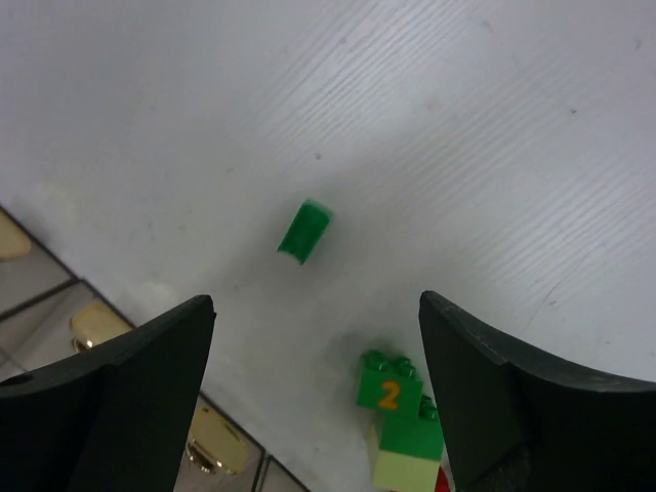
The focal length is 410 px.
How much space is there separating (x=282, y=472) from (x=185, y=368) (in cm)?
18.2

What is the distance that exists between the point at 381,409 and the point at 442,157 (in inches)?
5.19

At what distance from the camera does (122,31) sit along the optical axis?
0.201m

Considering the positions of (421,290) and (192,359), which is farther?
(421,290)

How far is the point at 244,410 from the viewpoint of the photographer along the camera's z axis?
0.837 feet

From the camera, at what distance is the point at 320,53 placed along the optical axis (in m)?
0.196

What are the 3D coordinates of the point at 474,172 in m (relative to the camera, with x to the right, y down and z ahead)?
(0.073, -0.039, 0.204)

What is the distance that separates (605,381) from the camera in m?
0.066

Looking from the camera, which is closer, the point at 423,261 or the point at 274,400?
the point at 423,261

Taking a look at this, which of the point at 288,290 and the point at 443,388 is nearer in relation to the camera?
the point at 443,388

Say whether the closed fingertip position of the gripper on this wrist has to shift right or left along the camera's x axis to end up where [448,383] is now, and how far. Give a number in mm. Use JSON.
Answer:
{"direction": "right", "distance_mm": 38}

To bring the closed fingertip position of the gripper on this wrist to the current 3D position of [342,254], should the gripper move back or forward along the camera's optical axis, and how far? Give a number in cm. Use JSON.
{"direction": "forward", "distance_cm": 7.3}

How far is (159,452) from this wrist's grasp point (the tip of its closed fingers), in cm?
6.9

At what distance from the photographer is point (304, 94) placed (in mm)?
202

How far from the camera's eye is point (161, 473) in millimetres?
102

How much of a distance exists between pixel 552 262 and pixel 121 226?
0.781 feet

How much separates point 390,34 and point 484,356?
163mm

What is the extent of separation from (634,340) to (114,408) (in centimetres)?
25.4

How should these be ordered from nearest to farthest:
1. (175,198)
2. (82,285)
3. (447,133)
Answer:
(447,133), (175,198), (82,285)

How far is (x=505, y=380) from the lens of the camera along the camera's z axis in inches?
2.98

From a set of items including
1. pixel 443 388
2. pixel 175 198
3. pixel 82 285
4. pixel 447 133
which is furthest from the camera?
pixel 82 285

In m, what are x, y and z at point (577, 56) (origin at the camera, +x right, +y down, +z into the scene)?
(0.115, -0.090, 0.186)

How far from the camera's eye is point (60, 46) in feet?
0.672

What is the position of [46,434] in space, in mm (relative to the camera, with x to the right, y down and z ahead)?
(-44, 29, 62)

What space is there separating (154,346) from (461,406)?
0.256ft

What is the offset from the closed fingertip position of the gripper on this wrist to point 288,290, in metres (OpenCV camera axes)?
(-0.018, 0.004, 0.082)

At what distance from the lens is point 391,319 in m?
0.230
